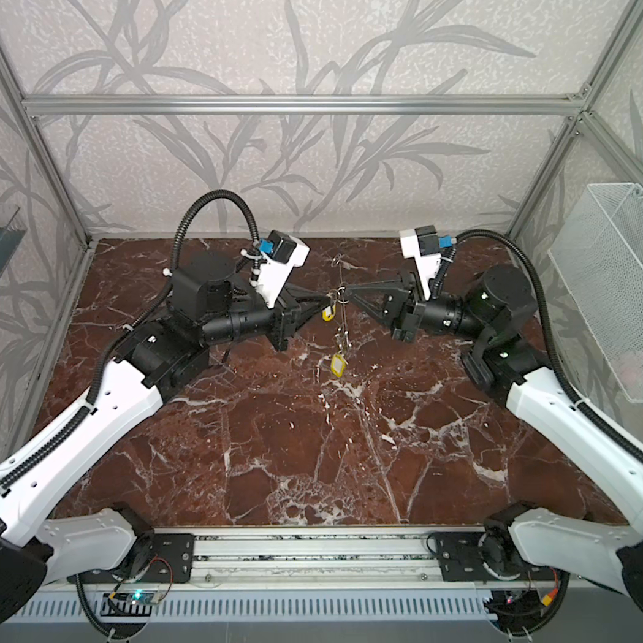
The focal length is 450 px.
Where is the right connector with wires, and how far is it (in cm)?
(547, 599), 70.7 cm
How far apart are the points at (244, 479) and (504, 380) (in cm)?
51.0
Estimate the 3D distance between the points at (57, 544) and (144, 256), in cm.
80.2
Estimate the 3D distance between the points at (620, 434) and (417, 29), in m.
0.771
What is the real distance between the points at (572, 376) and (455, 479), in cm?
41.3
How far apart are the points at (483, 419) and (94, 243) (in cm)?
105.3
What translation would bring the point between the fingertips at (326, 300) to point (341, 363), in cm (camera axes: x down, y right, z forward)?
9.2, 2.2, 0.7
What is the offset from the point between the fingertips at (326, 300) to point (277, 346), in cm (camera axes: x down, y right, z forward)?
5.6, -7.0, -6.4
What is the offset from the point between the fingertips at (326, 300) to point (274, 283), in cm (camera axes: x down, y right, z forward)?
-2.6, -7.4, -7.8
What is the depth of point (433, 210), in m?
1.232
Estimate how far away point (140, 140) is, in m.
1.058
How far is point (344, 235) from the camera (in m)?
1.264
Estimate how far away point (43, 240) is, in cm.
109.5
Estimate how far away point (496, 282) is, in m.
0.546
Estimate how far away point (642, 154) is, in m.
0.851
